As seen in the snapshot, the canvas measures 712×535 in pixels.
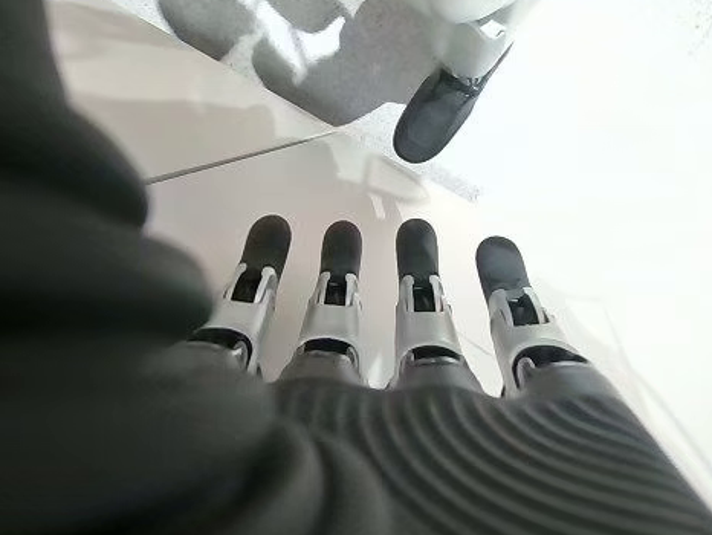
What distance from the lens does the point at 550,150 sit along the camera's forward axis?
55.0 centimetres

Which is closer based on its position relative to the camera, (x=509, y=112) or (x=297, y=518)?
(x=297, y=518)

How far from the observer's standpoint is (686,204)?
0.547 m

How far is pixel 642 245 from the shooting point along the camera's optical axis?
0.567 metres

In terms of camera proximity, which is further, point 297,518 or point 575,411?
point 575,411

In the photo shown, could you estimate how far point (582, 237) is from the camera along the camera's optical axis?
1.883ft

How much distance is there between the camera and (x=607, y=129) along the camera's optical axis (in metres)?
0.535

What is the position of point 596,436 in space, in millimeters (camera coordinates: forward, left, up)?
(68, -35, -24)

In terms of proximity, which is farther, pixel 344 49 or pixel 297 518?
pixel 344 49

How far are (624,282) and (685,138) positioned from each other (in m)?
0.180

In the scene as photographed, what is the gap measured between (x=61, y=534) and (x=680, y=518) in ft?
0.229

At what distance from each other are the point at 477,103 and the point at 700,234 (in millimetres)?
310

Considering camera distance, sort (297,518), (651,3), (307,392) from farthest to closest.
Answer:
1. (651,3)
2. (307,392)
3. (297,518)

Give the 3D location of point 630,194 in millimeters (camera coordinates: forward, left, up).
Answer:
(552, -329, 88)

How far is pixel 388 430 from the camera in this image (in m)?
0.066

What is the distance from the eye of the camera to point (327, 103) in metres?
0.564

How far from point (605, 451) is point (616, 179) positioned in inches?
22.52

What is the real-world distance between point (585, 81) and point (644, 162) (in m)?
0.118

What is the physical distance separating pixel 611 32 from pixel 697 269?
301mm

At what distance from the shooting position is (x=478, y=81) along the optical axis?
0.509m

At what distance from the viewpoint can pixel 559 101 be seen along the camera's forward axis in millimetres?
532

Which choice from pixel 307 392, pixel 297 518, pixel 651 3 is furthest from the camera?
pixel 651 3

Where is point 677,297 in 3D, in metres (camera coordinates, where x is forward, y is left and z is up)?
(0.579, -0.400, -0.036)
